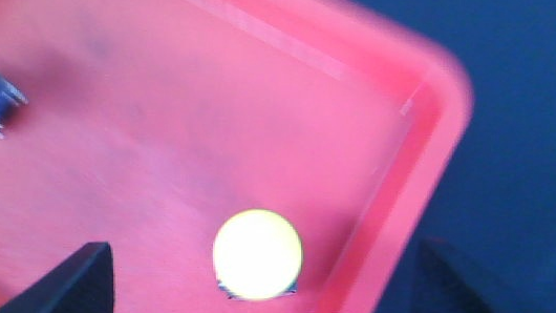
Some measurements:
the tray @ (x=202, y=86) horizontal side vs hand = left
